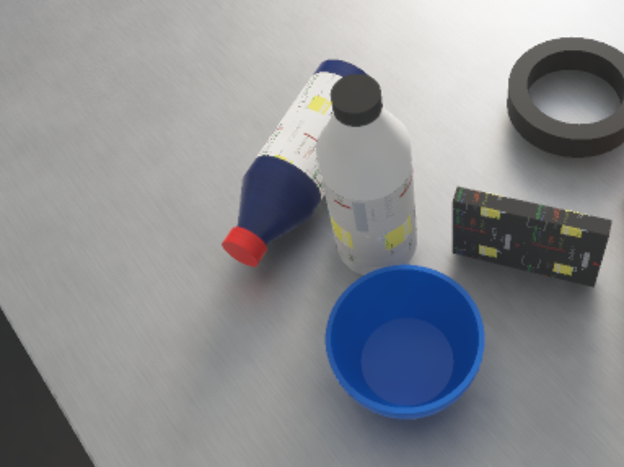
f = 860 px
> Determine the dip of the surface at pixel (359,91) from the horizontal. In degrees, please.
0 deg.
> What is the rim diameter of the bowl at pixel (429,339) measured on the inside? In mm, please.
94 millimetres.
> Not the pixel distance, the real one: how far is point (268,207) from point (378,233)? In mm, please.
87 millimetres.
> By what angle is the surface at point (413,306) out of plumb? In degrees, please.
33 deg.
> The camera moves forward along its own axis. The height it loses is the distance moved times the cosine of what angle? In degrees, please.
31 deg.
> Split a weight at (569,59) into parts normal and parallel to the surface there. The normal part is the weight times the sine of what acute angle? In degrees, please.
1 deg.
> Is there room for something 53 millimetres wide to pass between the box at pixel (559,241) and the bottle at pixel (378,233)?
No.
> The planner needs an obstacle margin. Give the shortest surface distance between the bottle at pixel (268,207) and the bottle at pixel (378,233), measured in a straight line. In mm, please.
16 millimetres.
